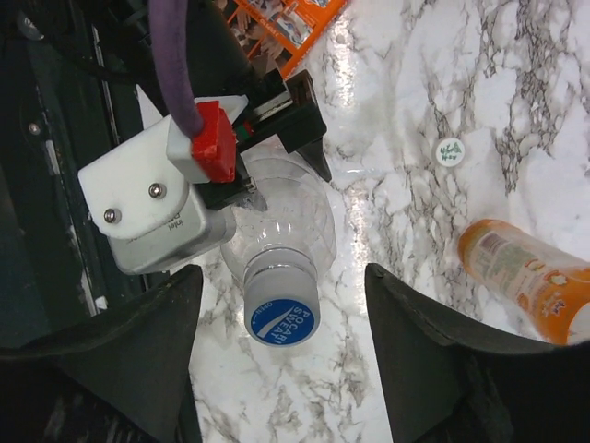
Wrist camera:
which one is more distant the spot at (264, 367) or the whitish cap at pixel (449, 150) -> the spot at (264, 367)
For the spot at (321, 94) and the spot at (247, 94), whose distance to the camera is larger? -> the spot at (321, 94)
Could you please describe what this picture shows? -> The picture shows black gripper fingers on either side of the capped top of a clear bottle on a marbled surface, with other robotic equipment, an orange-coloured bottle and a small white disc nearby.
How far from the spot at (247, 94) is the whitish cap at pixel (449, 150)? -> 264 mm
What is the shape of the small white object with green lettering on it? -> It is round and flat, like a disc.
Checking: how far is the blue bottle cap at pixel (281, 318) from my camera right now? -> 138 mm
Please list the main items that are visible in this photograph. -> Two bottles, a small disc, robotic equipment, an orange package, a marbled surface
